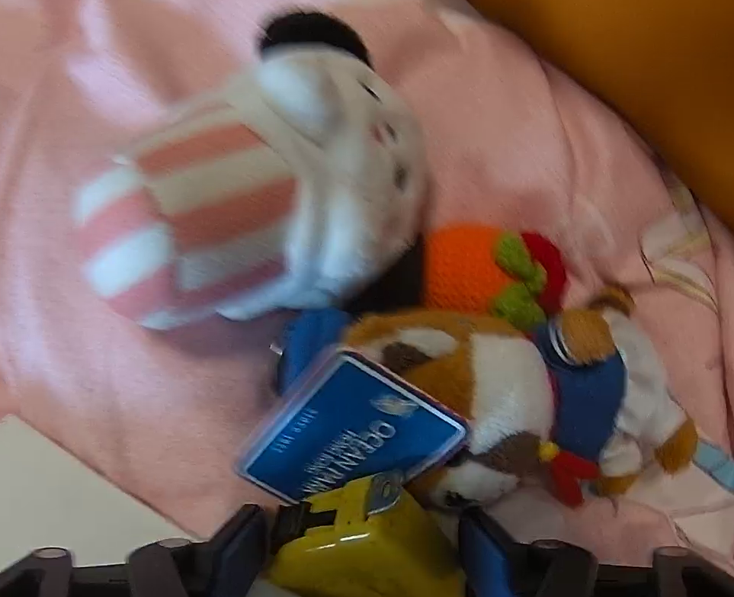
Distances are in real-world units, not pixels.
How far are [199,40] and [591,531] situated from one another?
233 mm

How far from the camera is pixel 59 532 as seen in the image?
0.137m

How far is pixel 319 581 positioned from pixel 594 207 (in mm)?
166

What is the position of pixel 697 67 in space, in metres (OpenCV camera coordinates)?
(0.115, -0.086, 0.165)

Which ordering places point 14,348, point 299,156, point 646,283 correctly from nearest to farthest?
1. point 299,156
2. point 14,348
3. point 646,283

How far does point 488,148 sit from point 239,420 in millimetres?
135

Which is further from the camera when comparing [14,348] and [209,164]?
[14,348]

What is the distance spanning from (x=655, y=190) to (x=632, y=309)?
2.14 inches

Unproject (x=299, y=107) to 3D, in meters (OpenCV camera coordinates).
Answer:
(-0.017, -0.050, 0.142)

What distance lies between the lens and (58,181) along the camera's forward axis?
0.179 m

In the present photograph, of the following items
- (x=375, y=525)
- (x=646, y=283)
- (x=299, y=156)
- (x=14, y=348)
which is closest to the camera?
(x=375, y=525)

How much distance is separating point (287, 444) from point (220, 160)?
72mm

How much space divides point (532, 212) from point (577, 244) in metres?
0.021

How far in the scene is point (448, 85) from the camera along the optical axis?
0.709 feet

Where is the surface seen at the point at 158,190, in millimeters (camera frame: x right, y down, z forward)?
(-46, -25, 121)

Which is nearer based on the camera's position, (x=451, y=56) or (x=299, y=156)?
(x=299, y=156)

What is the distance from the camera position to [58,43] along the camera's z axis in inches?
8.41

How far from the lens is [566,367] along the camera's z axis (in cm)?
15.2

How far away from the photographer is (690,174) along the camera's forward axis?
21.6 cm

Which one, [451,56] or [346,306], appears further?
[451,56]

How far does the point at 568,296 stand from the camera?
0.202 meters

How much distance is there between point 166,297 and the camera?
5.19 inches

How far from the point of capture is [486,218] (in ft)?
0.679
